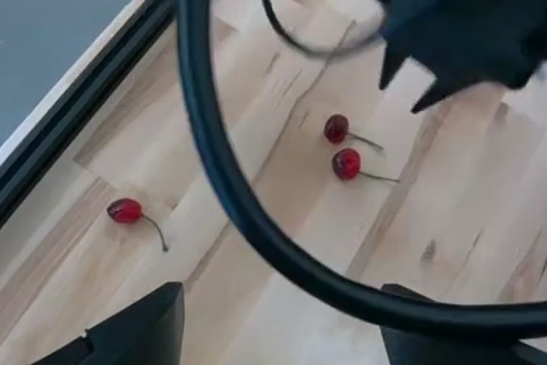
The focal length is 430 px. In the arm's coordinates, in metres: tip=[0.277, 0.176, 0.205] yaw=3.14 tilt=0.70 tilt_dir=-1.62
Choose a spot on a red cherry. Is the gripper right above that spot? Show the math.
Red cherry: at (348, 158)
Going straight down, the gripper lands at: (283, 301)
Gap right in the image ≈ 0.075 m
Gap up in the image ≈ 0.139 m
Image right, in the arm's axes = (cos(yaw), sin(yaw)) = (cos(3.14), sin(3.14)) = (-1.000, 0.002)
Image up, in the arm's axes = (-sin(yaw), cos(yaw)) = (-0.002, -1.000)
Move = gap right × image right + gap up × image up = 0.075 × (-1.000, 0.002) + 0.139 × (-0.002, -1.000) = (-0.075, -0.139) m
Target = tip + move = (0.277, 0.176) + (-0.075, -0.139) = (0.202, 0.037) m
Length of the move = √((-0.075)² + (-0.139)²) = 0.158 m
Lined up (within 0.02 m)? 0.158 ≥ 0.02, so no
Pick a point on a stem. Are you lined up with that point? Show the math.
Stem: at (148, 217)
Going straight down, the gripper lands at: (283, 301)
Gap right in the image ≈ -0.074 m
Gap up in the image ≈ 0.096 m
Image right, in the arm's axes = (cos(yaw), sin(yaw)) = (cos(3.14), sin(3.14)) = (-1.000, 0.002)
Image up, in the arm's axes = (-sin(yaw), cos(yaw)) = (-0.002, -1.000)
Move = gap right × image right + gap up × image up = -0.074 × (-1.000, 0.002) + 0.096 × (-0.002, -1.000) = (0.074, -0.096) m
Target = tip + move = (0.277, 0.176) + (0.074, -0.096) = (0.351, 0.080) m
Length of the move = √(0.074² + (-0.096)²) = 0.121 m
Lined up (within 0.02 m)? 0.121 ≥ 0.02, so no
